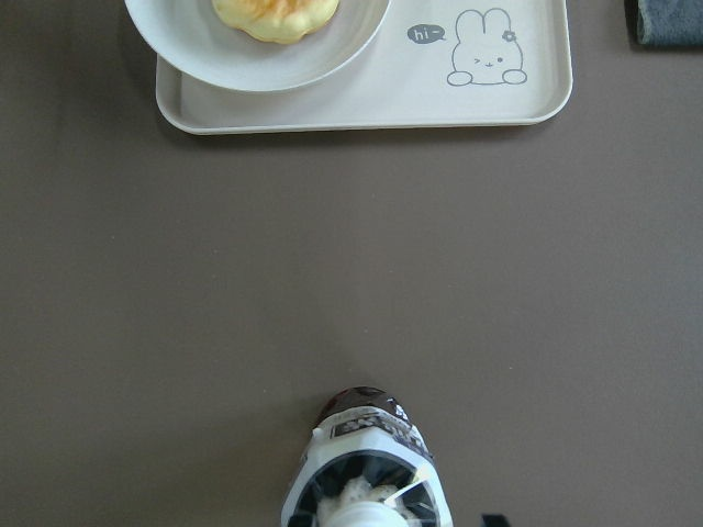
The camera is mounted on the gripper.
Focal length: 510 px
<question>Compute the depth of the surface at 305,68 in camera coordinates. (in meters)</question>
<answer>0.382 m</answer>
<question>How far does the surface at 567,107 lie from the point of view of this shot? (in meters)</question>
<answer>0.380 m</answer>
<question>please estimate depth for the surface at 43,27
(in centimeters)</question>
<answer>40.2 cm</answer>
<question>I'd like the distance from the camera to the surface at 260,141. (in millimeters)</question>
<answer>383 mm</answer>
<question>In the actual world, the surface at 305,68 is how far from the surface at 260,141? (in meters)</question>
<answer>0.064 m</answer>
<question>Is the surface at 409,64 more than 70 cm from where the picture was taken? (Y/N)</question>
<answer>N</answer>
